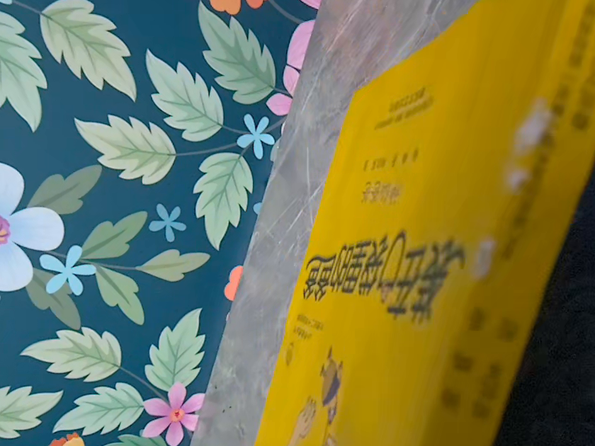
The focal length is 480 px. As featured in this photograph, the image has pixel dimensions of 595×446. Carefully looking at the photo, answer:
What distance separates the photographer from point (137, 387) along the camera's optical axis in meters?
0.40

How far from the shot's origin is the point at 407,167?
0.11 metres

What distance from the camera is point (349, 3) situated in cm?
35.4

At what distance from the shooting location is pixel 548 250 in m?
0.06

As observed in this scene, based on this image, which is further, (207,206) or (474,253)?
(207,206)

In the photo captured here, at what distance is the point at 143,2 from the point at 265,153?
127 millimetres

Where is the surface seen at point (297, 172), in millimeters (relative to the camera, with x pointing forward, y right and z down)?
(340, 2, -31)

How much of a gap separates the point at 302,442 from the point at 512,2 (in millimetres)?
102

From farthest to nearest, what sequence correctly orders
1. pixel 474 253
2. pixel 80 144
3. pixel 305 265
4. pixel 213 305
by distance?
pixel 213 305 → pixel 80 144 → pixel 305 265 → pixel 474 253

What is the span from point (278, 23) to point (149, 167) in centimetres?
14.1

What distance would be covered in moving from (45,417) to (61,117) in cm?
21.9

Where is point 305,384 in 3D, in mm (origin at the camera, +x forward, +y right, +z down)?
(137, 3, 45)

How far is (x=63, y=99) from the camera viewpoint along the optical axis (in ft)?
1.13

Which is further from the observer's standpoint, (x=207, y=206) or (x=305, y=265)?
(x=207, y=206)

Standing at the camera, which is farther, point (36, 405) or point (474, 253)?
point (36, 405)

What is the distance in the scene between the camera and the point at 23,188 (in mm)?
345

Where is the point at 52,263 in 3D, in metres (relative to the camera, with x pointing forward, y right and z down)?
(0.362, -0.178, 0.030)

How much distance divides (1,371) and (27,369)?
17 mm

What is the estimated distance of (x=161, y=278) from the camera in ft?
1.29

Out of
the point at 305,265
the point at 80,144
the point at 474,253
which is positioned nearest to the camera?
the point at 474,253

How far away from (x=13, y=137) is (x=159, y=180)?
0.309 ft

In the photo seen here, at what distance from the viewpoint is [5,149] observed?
1.107 feet

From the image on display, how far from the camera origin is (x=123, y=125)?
361mm
